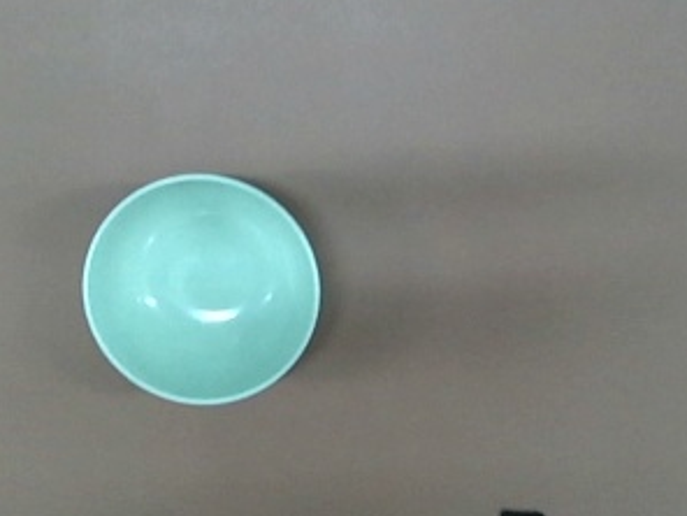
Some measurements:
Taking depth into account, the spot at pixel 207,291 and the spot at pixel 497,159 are 19.6 centimetres apart.
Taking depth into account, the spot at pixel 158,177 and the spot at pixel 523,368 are 25.8 centimetres apart.
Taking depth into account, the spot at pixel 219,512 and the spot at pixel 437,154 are 27.4 centimetres apart.
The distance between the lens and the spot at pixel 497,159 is 54.9 centimetres.
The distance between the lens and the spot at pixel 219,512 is 60.0 centimetres.
